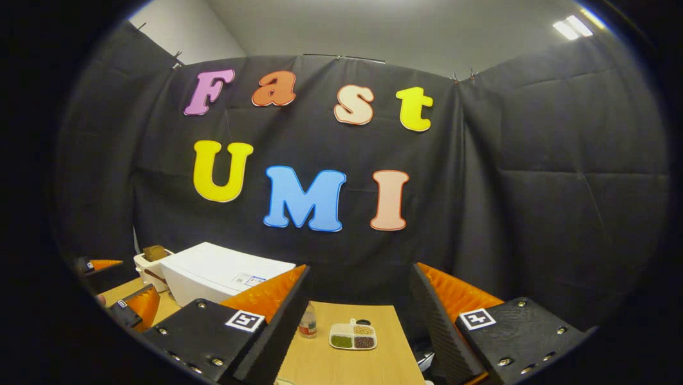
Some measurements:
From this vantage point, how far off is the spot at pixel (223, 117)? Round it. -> 33in.
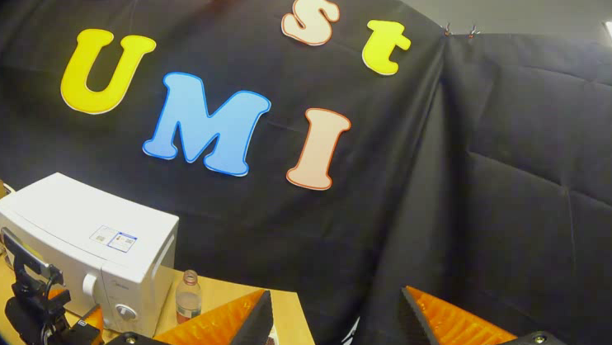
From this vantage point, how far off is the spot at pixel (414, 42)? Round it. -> 37in.
